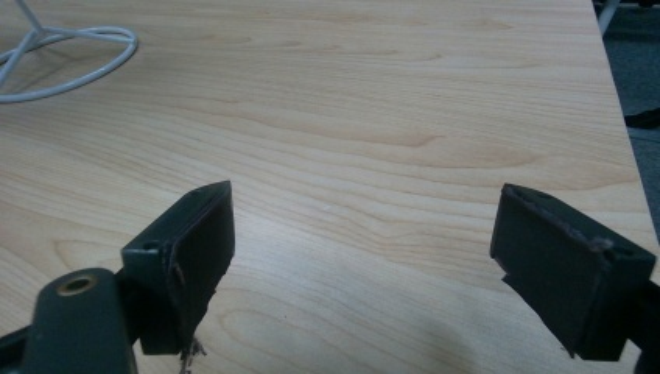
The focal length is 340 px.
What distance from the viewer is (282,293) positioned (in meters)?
0.13

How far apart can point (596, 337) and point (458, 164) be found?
0.374 feet

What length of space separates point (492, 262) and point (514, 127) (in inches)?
3.69

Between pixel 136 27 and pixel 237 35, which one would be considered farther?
pixel 136 27

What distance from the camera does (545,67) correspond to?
0.751 ft

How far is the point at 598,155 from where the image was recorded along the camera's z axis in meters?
0.17

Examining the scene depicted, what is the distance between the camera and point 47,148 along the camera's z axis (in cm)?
21.4

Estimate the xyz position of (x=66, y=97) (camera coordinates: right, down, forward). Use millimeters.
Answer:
(-204, -70, 260)

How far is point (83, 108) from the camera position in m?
0.25

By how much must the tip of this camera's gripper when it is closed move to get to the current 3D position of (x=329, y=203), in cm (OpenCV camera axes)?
(-0.9, -0.1, 4.8)

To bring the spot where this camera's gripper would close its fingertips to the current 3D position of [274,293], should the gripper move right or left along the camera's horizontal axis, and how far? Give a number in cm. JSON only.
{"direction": "left", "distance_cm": 3.0}

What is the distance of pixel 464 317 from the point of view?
0.12 meters

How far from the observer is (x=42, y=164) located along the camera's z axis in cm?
20.3

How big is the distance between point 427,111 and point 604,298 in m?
0.16

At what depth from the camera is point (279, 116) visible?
21.6 centimetres

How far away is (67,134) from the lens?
22.4cm

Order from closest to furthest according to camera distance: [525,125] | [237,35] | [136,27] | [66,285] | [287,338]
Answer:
[66,285] < [287,338] < [525,125] < [237,35] < [136,27]

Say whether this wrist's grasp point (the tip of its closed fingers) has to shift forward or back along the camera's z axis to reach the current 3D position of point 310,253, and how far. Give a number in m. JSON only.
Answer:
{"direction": "forward", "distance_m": 0.031}

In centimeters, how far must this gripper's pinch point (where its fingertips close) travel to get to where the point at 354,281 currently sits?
3.4

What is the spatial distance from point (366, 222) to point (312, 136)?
70 mm

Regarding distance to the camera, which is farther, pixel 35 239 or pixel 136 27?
pixel 136 27

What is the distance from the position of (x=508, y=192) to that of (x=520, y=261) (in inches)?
0.70

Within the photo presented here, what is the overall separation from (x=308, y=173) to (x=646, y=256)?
0.444ft

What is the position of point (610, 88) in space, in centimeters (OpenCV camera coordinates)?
(17.4, -6.1, 20.6)

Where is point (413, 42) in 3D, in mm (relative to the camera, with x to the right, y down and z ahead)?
(69, -117, 272)

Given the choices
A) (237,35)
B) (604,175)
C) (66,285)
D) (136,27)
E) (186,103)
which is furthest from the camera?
(136,27)

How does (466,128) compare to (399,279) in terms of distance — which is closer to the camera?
(399,279)
